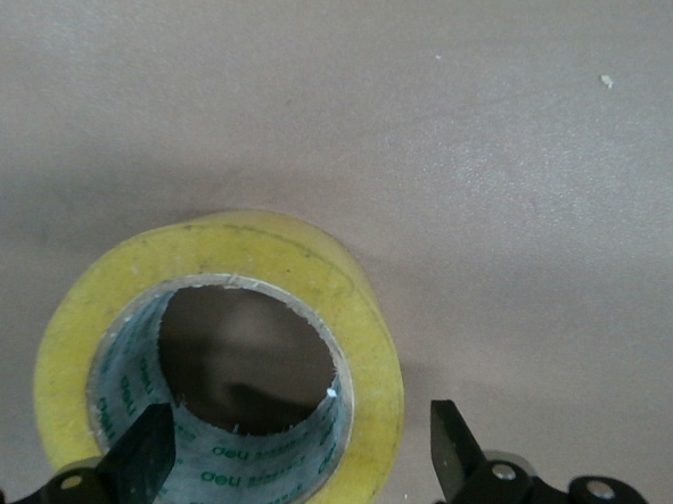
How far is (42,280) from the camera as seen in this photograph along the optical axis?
0.526 feet

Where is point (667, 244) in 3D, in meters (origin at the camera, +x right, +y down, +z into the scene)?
(0.119, -0.003, 0.158)

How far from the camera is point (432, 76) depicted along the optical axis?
0.487 feet

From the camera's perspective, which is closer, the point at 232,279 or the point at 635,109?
the point at 232,279

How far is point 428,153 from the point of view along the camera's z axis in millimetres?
152

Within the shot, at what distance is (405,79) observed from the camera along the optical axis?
0.149m

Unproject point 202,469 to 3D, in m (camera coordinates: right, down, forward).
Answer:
(-0.048, 0.077, 0.155)

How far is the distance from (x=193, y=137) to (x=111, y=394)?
88 mm

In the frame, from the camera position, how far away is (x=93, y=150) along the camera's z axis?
0.502ft

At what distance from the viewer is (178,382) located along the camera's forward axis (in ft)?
0.554

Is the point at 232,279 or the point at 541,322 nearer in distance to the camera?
the point at 232,279

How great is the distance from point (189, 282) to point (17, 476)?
0.125 metres

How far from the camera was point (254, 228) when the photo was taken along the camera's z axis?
0.118 meters

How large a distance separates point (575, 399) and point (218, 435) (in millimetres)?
137

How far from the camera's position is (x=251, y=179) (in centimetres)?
15.3

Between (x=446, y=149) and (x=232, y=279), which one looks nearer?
(x=232, y=279)

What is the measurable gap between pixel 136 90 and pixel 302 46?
5.9 cm

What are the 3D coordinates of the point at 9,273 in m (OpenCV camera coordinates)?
(-0.121, 0.008, 0.160)

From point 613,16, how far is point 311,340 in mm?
153

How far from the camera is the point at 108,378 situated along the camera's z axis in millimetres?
135

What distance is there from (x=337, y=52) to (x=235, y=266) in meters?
0.081
